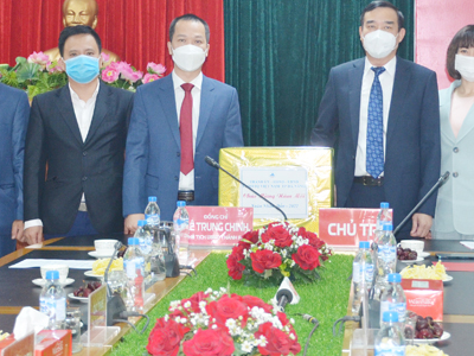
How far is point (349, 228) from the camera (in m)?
3.131
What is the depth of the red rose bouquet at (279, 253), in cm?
249.8
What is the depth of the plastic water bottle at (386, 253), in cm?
237.7
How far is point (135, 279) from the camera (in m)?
2.160
